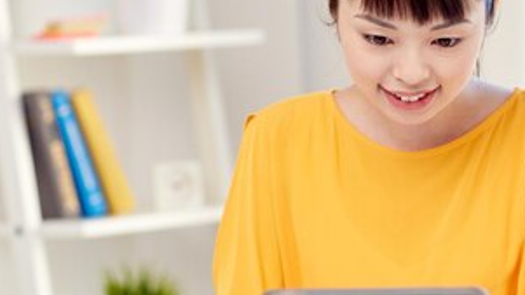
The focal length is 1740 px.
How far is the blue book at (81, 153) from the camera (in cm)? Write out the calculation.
Edge pixels: (61, 89), (96, 218)
Real size ≈ 26.0 cm
Size in pixels = √((96 - 61)² + (218 - 89)²) = 134 px
Depth = focal length × real size / size in pixels = 1740 × 26.0 / 134 = 337.6 cm
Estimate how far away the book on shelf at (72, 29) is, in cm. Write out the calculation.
Edge pixels: (36, 33), (107, 26)
Real size ≈ 14.1 cm
Size in pixels = √((107 - 36)² + (33 - 26)²) = 71 px
Depth = focal length × real size / size in pixels = 1740 × 14.1 / 71 = 345.5 cm
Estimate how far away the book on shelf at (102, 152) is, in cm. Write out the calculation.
Edge pixels: (81, 88), (125, 215)
Real size ≈ 26.5 cm
Size in pixels = √((125 - 81)² + (215 - 88)²) = 134 px
Depth = focal length × real size / size in pixels = 1740 × 26.5 / 134 = 344.1 cm
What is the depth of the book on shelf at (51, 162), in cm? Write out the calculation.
Edge pixels: (38, 89), (61, 218)
Real size ≈ 25.4 cm
Size in pixels = √((61 - 38)² + (218 - 89)²) = 131 px
Depth = focal length × real size / size in pixels = 1740 × 25.4 / 131 = 337.4 cm
